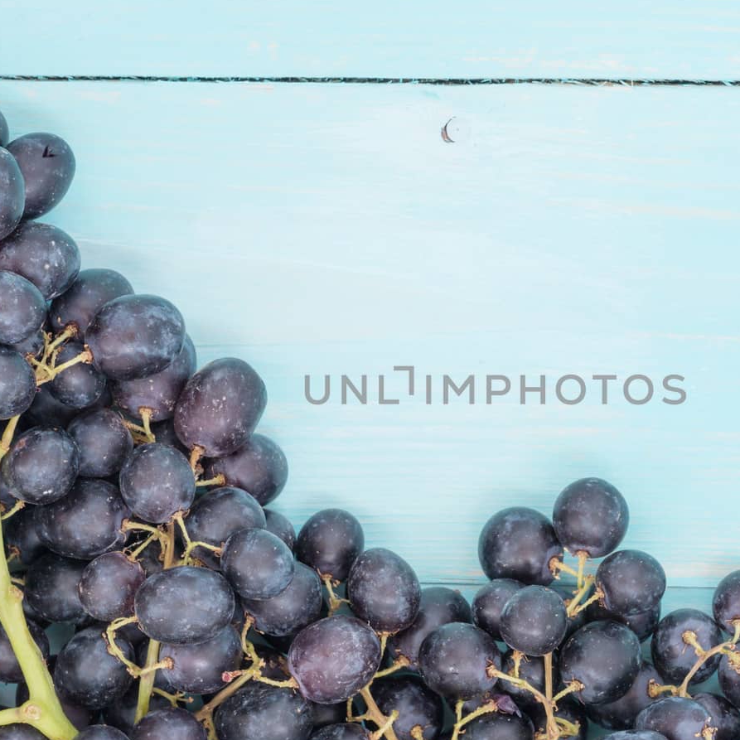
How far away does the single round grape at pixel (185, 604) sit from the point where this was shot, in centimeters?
46.0 cm
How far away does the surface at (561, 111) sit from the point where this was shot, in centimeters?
51.7 cm
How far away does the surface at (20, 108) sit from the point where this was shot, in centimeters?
51.2 cm
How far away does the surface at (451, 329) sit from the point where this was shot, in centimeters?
51.7 cm
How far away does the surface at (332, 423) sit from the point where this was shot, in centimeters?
51.7 cm
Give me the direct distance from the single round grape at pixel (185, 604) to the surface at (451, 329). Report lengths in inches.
4.2 in
